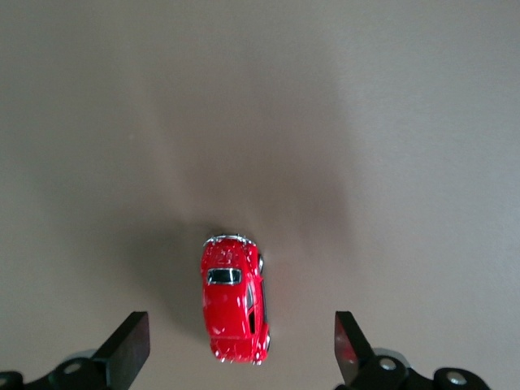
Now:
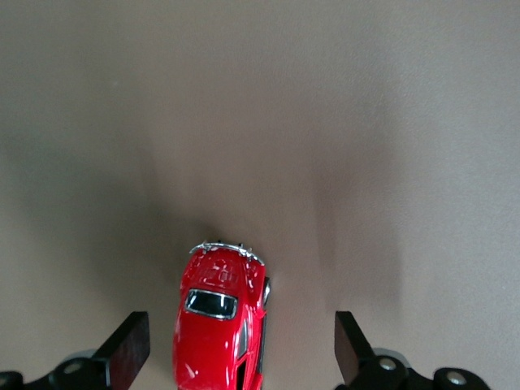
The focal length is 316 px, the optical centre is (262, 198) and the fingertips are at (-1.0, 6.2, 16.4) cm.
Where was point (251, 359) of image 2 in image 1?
[257, 310]
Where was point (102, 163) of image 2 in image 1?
[129, 191]
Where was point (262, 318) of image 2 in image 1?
[261, 281]
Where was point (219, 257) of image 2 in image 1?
[224, 245]
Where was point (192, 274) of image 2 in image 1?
[208, 259]
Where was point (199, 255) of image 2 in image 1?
[210, 246]
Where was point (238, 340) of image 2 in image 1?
[246, 298]
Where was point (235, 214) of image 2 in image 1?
[230, 213]
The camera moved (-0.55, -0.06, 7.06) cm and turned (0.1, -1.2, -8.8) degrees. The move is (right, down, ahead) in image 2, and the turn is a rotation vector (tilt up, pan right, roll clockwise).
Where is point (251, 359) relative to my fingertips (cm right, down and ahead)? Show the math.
In image 1: (257, 310)
Lens distortion: small
Without the rotation = (257, 310) rotated by (-0.1, 1.2, 8.8) degrees = (246, 309)
Shift in y = 309 − 359 = -50 px
Pixels from centre = 309 − 198 = 111 px
Depth = (focal length × move down − pixels from centre × move ahead) / shift = (316 × (-0.06) − 111 × 7.06) / (-50) = (-18.96 − 783.66) / (-50) = -802.62 / (-50) = 16.1 cm
Right of the camera = (x − centre x) × depth / focal length = (251 − 262) × 16.1 / 316 = -0.6 cm
Down from the camera = (y − centre y) × depth / focal length = (359 − 198) × 16.1 / 316 = 8.2 cm
Offset = (right, down, depth) − fingertips = (-0.6, 8.2, 16.1) − (-1.0, 6.2, 16.4) = (0.4, 2.0, -0.3) cm
If I closed now, would that point be between the fingertips? no
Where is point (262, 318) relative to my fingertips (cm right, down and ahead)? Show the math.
In image 1: (261, 281)
Lens distortion: small
Without the rotation = (261, 281) rotated by (-0.1, 1.2, 8.8) degrees = (255, 281)
Shift in y = 281 − 318 = -37 px
Pixels from centre = 281 − 198 = 83 px
Depth = (focal length × move down − pixels from centre × move ahead) / shift = (316 × (-0.06) − 83 × 7.06) / (-37) = (-18.96 − 585.98) / (-37) = -604.94 / (-37) = 16.3 cm
Right of the camera = (x − centre x) × depth / focal length = (262 − 262) × 16.3 / 316 = 0.0 cm
Down from the camera = (y − centre y) × depth / focal length = (318 − 198) × 16.3 / 316 = 6.2 cm
Offset = (right, down, depth) − fingertips = (0.0, 6.2, 16.3) − (-1.0, 6.2, 16.4) = (1.0, 0.0, -0.1) cm
If I closed now, would that point be between the fingertips? yes
